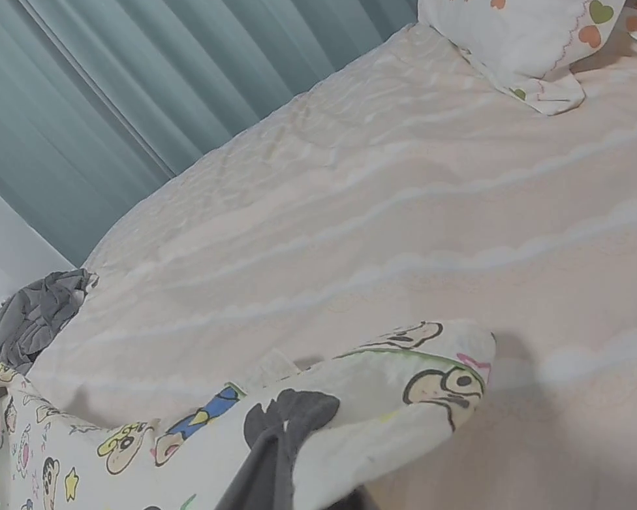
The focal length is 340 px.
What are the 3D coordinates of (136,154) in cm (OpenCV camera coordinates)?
(-94.4, -52.8, 156.9)

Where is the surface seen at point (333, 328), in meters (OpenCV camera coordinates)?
(0.010, 0.049, 0.222)

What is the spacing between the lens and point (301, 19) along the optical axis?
1.088 meters

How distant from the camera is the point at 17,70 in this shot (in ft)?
4.138

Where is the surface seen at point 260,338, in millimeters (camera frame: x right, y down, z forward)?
(-45, 66, 257)

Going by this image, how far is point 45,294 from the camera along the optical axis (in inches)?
29.23

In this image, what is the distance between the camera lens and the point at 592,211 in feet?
0.559

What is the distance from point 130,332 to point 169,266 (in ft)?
0.432

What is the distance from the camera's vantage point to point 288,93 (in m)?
1.290

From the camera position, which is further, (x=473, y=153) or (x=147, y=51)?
(x=147, y=51)

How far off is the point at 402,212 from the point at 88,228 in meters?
2.433

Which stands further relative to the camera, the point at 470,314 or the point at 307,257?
the point at 307,257

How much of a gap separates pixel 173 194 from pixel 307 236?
0.852 meters

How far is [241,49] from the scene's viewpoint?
3.893 ft

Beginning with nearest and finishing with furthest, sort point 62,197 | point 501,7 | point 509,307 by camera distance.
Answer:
point 509,307 → point 501,7 → point 62,197

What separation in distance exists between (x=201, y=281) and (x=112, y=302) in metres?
0.314

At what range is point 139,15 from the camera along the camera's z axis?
1098 millimetres

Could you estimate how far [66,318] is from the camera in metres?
0.737

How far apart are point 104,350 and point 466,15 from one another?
26.57 inches

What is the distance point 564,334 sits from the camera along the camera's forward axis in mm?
138

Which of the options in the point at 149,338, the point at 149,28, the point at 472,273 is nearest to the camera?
the point at 472,273

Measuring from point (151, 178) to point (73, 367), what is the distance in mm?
1433

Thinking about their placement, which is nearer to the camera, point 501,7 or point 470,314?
point 470,314
